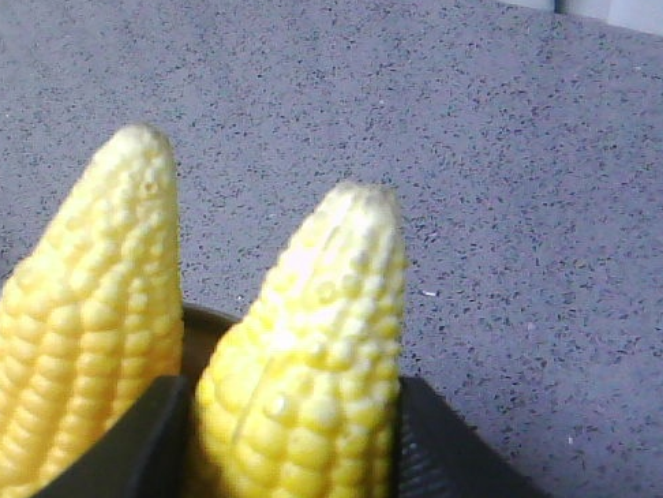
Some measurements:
Query: Tell me the distance from the viewpoint to the surface at (146, 139). I need it in centimeters. A rough figure will do.
Result: 13 cm
Query: What's the distance from my viewpoint to the surface at (59, 157)? I need it in centimeters. A rough figure will do.
Result: 42 cm
Query: What depth does the camera see the surface at (497, 105) at? I need it in centimeters. A rough figure will do.
Result: 38 cm
Query: Measure the surface at (59, 157) to the surface at (146, 139), straight line. I need it in centimeters. A rough figure will do.
Result: 32 cm
Query: What is the distance between the camera and the surface at (167, 347)? I need it in centimeters. A rough figure will do.
Result: 13 cm
Query: How far is the surface at (446, 194) from me, looking through this camera? I need it in centimeters. A rough figure will do.
Result: 35 cm
Query: Give me the direct distance from the surface at (167, 347) to the surface at (497, 105). I need it in centimeters. A rough figure will do.
Result: 29 cm
